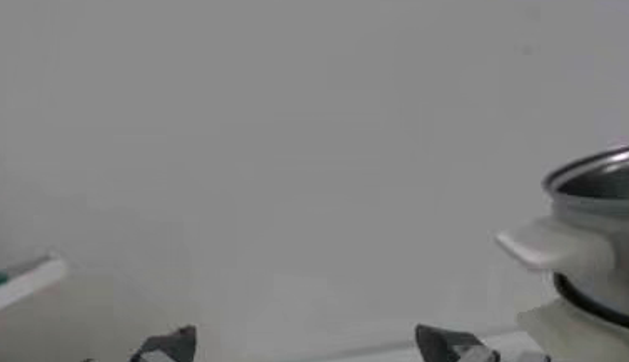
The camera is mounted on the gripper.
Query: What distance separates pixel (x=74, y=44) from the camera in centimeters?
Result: 72.5
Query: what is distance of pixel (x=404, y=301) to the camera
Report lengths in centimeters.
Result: 70.5
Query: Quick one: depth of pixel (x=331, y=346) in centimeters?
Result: 72.2
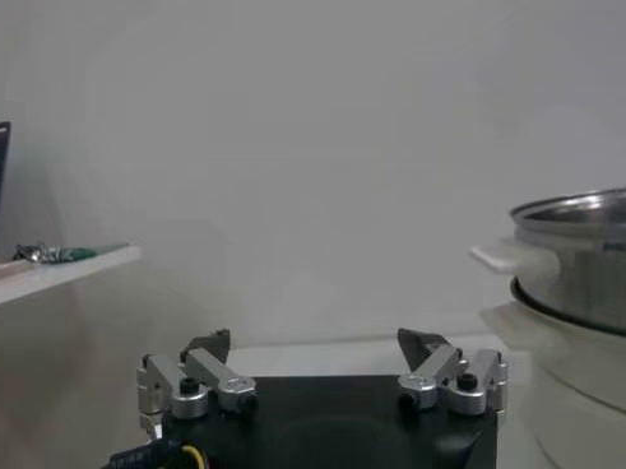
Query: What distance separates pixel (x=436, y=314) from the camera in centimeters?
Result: 69.9
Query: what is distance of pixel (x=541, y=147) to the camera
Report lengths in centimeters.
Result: 63.7
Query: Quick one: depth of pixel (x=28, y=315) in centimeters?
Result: 85.5
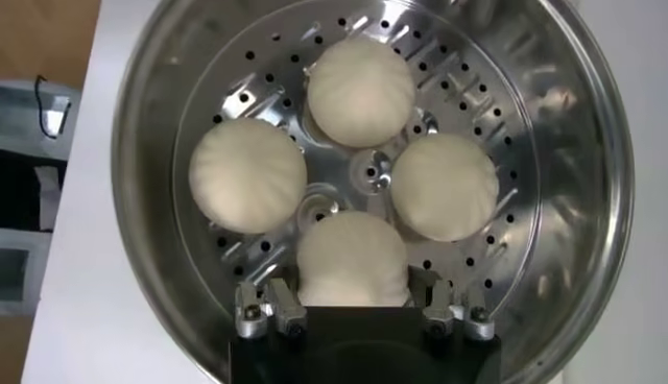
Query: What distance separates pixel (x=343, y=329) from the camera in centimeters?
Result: 15.3
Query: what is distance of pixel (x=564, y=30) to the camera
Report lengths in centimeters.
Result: 21.6
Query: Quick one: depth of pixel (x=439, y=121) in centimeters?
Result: 26.8
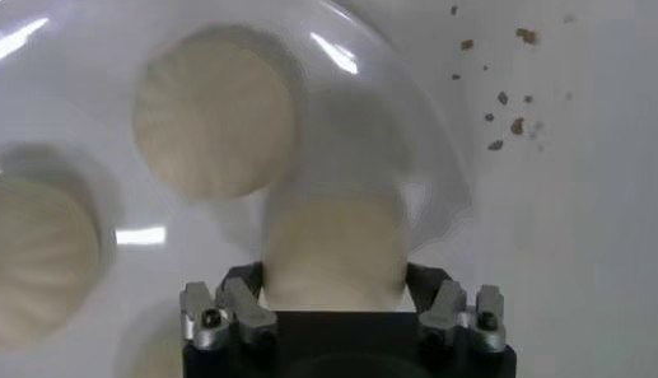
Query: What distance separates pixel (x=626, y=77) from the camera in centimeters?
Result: 28.3
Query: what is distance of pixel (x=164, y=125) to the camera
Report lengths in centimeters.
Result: 20.3
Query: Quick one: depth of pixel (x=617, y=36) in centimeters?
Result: 27.8
